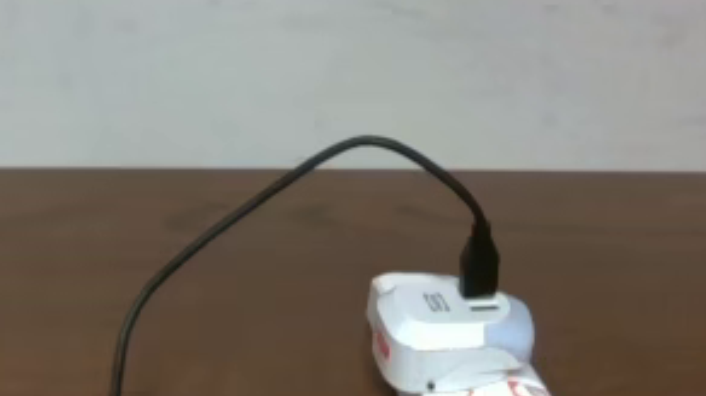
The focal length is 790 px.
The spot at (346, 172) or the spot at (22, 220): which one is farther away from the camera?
spot at (346, 172)
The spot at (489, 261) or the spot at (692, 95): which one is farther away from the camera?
spot at (692, 95)
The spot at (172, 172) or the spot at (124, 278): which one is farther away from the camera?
spot at (172, 172)
